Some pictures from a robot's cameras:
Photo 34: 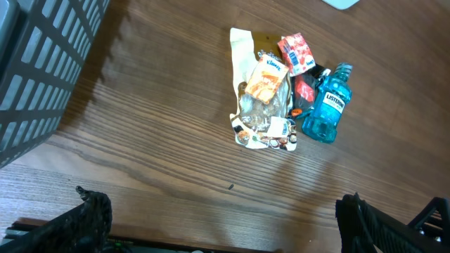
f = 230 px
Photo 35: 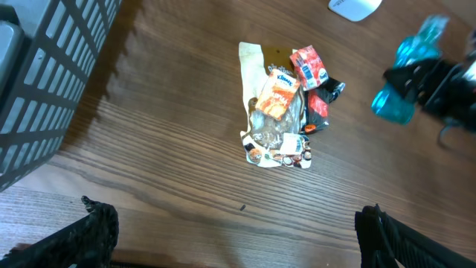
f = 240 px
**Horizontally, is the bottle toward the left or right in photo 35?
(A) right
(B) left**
A

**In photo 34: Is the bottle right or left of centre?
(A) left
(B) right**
B

